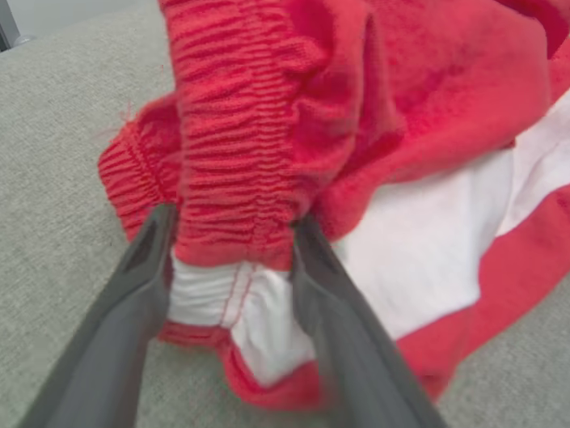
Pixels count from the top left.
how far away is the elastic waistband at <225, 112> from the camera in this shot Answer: approx. 8.1 cm
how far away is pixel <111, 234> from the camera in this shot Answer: approx. 14.6 cm
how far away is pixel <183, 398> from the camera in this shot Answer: approx. 11.6 cm
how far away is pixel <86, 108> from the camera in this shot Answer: approx. 19.4 cm
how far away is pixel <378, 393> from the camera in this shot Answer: approx. 6.6 cm
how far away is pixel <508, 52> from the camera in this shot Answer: approx. 13.8 cm
